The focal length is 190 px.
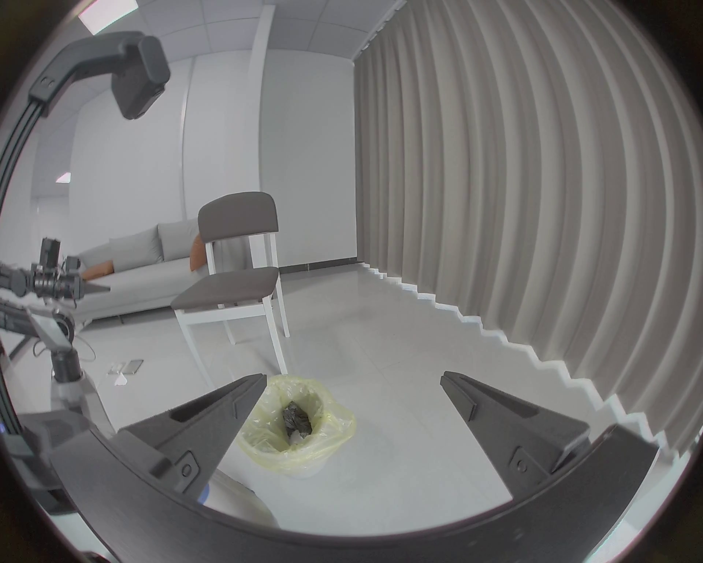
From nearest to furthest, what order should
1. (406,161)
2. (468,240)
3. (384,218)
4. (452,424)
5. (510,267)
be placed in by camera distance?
(452,424) < (510,267) < (468,240) < (406,161) < (384,218)

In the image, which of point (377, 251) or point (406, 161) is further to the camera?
point (377, 251)

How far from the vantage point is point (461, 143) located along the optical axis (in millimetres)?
769

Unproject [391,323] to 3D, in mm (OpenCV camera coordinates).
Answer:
(250, 251, 1149)

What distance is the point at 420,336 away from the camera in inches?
40.32

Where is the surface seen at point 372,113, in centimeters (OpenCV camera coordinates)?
(16.3, -131.1, 117.2)

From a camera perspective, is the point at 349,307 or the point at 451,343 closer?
the point at 451,343

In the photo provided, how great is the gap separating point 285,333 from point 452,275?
999mm

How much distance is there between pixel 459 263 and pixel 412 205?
48.1 centimetres

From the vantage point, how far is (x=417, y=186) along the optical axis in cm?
111.3

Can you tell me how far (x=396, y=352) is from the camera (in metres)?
0.905

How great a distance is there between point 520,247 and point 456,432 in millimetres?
809

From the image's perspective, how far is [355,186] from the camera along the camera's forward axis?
162.1cm

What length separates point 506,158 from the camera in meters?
0.626

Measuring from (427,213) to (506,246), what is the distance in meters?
0.495

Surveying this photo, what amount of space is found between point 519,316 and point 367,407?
82.7cm

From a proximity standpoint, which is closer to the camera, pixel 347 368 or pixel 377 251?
pixel 347 368

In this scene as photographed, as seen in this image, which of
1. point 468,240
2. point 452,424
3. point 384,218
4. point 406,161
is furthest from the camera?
point 384,218

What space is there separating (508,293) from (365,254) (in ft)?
3.643

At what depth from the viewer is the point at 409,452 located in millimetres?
452

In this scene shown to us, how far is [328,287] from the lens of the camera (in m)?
1.637

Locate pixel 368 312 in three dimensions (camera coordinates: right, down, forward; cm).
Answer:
(11.6, 20.1, 126.2)

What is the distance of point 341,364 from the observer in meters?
0.820
